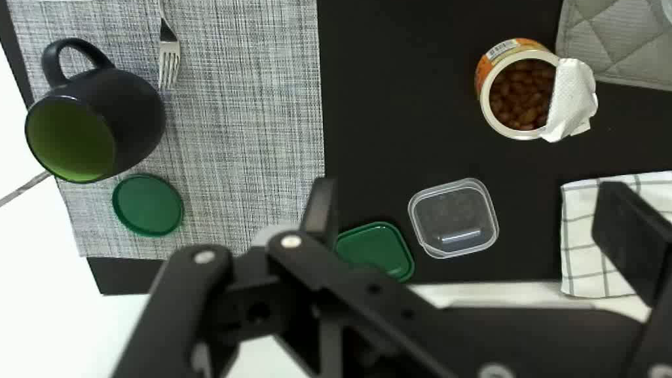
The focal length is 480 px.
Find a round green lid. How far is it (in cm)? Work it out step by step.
Location: (148, 205)
Edges: (122, 180), (173, 231)
Span in the image = √((173 − 122)² + (231 − 180)²) = 72 px
True span ≈ 8.7 cm
Distance = focal length × true span ÷ span in the image = 480 × 8.7 ÷ 72 = 58.0 cm
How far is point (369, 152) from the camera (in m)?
0.541
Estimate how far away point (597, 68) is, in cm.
47.6
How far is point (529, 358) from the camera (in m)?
0.081
